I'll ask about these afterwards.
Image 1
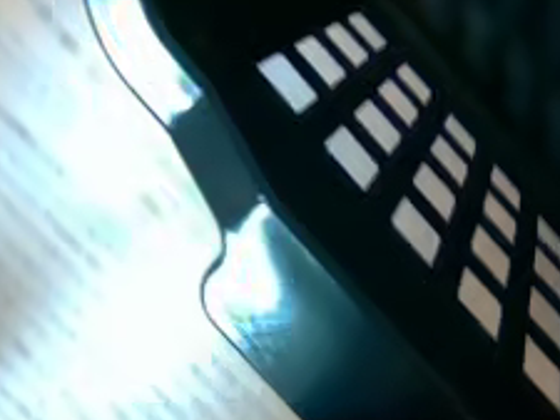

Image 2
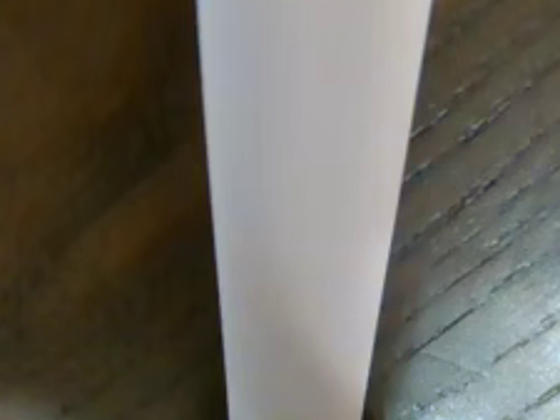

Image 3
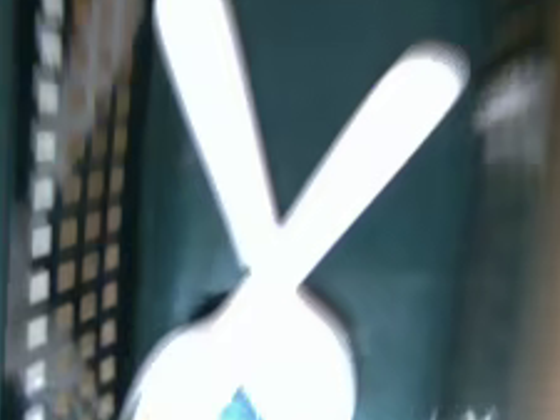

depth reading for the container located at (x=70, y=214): 22.6 centimeters
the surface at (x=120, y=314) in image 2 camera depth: 8.9 centimeters
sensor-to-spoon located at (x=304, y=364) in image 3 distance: 26.6 centimeters
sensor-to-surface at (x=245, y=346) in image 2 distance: 8.7 centimeters
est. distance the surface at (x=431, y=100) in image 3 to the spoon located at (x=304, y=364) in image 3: 9.5 centimeters
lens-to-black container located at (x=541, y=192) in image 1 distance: 15.6 centimeters
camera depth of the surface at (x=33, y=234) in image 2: 8.5 centimeters
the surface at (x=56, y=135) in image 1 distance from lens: 18.5 centimeters
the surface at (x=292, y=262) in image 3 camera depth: 26.3 centimeters
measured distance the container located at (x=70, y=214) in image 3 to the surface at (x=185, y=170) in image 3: 5.2 centimeters
